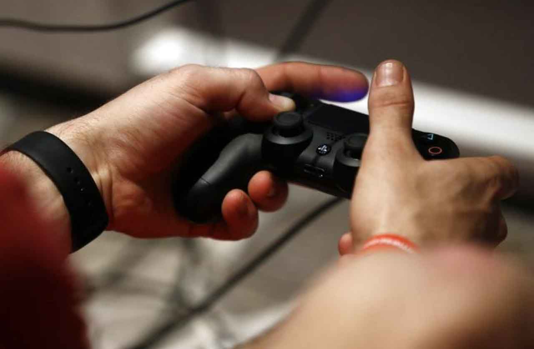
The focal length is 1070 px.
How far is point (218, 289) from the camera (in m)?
0.74
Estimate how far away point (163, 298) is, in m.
0.75
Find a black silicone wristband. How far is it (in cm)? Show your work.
Location: (68, 184)
Endpoints: (36, 131), (99, 234)
Size in the image = sqrt((99 - 36)^2 + (234 - 131)^2) = 121 px
Physical size: about 6.7 cm
Distance from the camera = focal length * physical size / size in the image = 1070 * 6.7 / 121 = 59.2 cm
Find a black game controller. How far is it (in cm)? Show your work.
Location: (284, 153)
Endpoints: (177, 177), (450, 140)
Size in the image = sqrt((450 - 177)^2 + (177 - 140)^2) = 275 px
Physical size: about 15.4 cm
Distance from the camera = focal length * physical size / size in the image = 1070 * 15.4 / 275 = 59.9 cm
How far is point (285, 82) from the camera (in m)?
0.67
